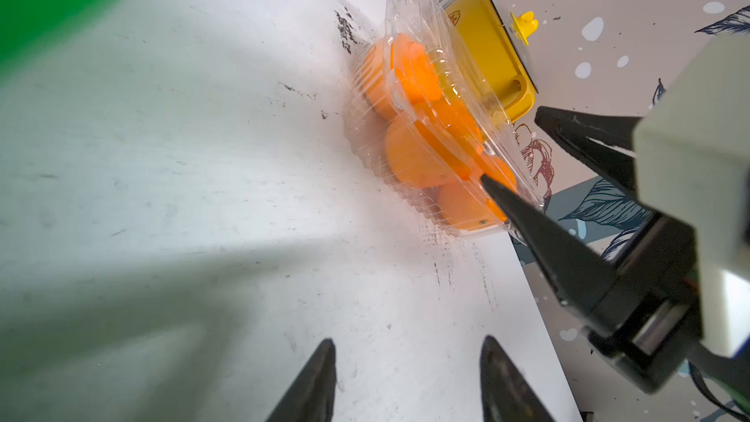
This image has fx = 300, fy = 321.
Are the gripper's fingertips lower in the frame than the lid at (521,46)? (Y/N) Y.
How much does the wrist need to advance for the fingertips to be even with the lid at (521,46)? 14.0 inches from the fingertips.
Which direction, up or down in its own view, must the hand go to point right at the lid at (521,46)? Go up to aim at the lid at (521,46).
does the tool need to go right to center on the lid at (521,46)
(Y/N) Y.
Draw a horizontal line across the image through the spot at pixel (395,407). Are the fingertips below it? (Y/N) N.
